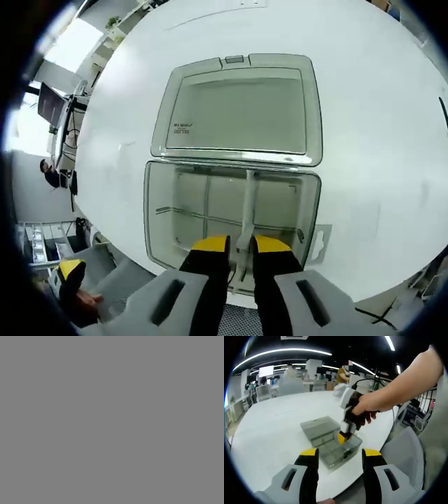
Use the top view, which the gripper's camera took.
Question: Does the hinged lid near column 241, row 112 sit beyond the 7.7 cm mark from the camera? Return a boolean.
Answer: True

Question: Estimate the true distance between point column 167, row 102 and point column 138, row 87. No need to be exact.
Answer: Approximately 17 cm

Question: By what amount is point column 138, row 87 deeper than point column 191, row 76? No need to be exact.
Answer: Approximately 8 cm

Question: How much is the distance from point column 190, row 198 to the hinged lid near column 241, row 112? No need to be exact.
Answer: Approximately 11 cm

